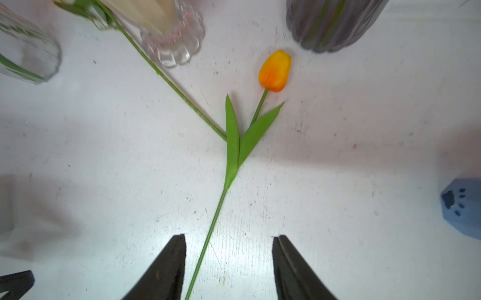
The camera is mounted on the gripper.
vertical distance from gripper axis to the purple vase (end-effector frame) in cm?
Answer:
up 12.0 cm
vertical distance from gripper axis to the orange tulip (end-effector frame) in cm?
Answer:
up 7.6 cm
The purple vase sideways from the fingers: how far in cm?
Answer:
right 10.3 cm
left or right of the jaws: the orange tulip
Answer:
right
